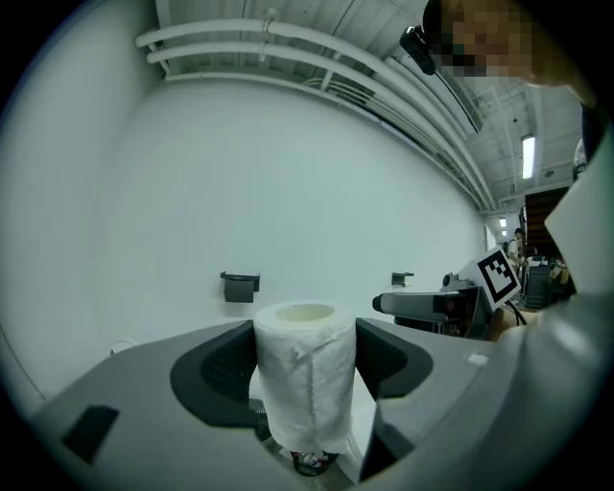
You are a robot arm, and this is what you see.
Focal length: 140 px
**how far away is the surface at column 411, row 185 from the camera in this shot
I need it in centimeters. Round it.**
I'd estimate 123 centimeters.

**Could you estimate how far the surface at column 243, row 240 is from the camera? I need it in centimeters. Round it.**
Roughly 72 centimeters from the viewpoint.

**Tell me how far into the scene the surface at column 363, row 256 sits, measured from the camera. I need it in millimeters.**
Roughly 947 millimeters from the viewpoint.

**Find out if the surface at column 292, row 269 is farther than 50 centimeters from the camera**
yes

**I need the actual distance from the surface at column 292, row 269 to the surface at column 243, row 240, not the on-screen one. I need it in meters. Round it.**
Just about 0.31 meters.

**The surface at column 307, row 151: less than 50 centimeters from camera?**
no

